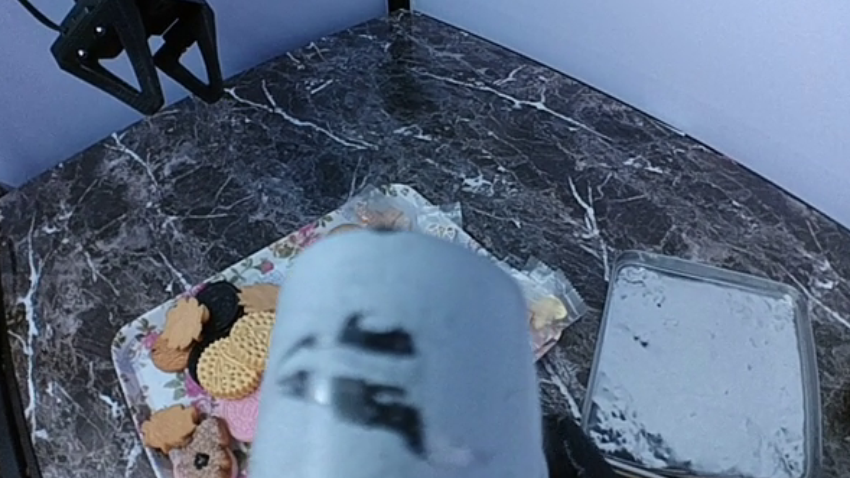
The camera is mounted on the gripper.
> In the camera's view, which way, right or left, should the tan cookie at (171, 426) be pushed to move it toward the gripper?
Right.
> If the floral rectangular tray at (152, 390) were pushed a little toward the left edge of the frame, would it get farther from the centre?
Yes.
